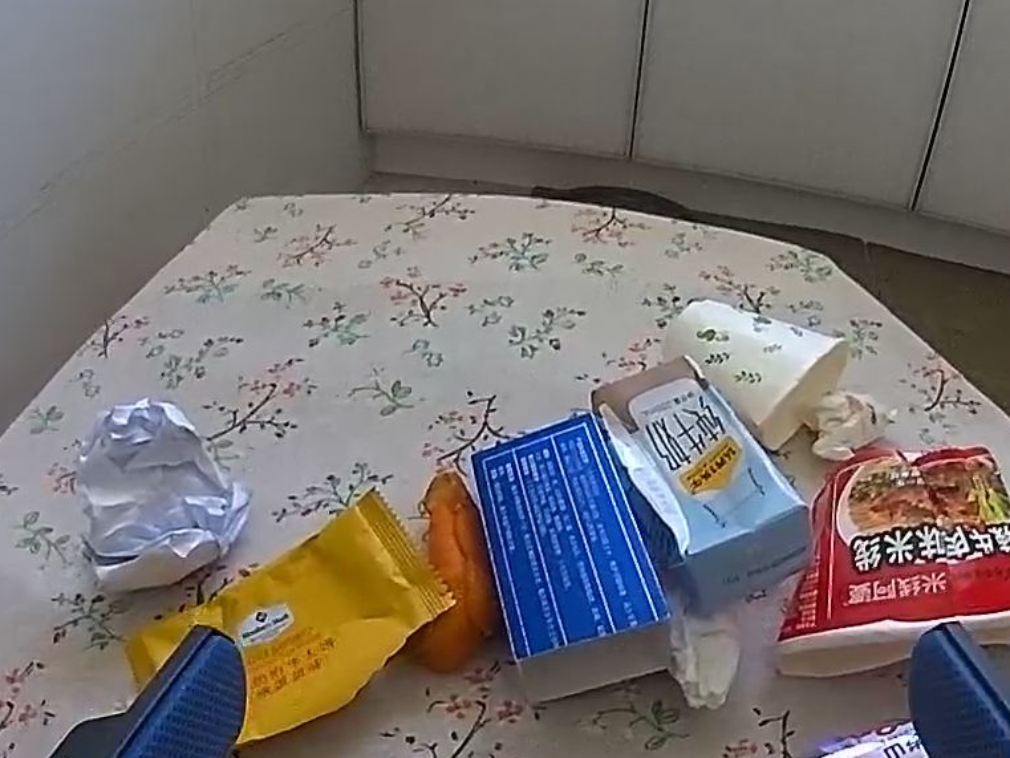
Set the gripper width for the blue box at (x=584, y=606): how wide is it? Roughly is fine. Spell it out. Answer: Six centimetres.
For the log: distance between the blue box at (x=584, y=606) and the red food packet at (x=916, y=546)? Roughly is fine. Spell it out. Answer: Thirteen centimetres.
